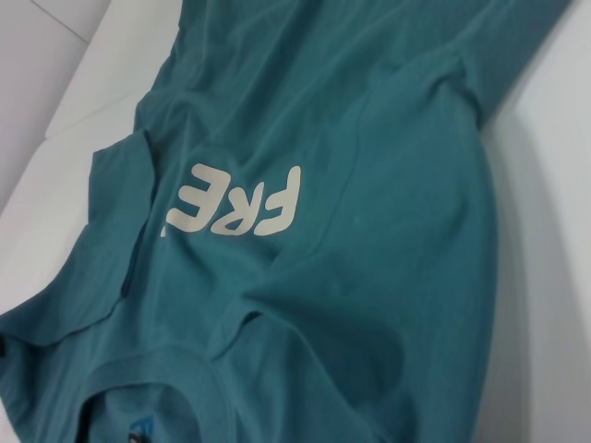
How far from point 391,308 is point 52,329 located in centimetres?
36.7

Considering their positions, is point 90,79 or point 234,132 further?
point 90,79

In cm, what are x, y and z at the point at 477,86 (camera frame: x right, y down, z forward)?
(9.0, -7.0, 28.7)

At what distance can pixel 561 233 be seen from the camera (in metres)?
0.231

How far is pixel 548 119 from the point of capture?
0.261 metres

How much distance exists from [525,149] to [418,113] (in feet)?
0.212

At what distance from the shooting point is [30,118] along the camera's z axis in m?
0.945

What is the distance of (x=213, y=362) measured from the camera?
333mm

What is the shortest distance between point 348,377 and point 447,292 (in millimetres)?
58

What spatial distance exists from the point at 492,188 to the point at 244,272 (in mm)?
163

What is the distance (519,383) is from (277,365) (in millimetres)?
115

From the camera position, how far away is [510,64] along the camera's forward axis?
0.283 metres

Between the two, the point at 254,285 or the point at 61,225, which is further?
the point at 61,225

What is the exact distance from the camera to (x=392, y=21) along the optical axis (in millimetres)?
350

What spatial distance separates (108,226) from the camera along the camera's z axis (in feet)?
1.753

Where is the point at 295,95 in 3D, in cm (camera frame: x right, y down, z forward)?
(-0.3, -8.8, 38.5)

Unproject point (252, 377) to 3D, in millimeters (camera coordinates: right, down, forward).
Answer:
(-25, 80, 290)

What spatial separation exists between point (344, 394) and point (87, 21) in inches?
38.41

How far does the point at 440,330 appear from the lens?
24.0cm

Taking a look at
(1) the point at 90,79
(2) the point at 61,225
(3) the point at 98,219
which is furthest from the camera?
(1) the point at 90,79

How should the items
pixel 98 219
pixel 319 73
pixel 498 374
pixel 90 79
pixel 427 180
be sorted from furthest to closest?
pixel 90 79 > pixel 98 219 > pixel 319 73 > pixel 427 180 > pixel 498 374

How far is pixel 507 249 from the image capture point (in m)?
0.247

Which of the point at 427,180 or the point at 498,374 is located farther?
the point at 427,180
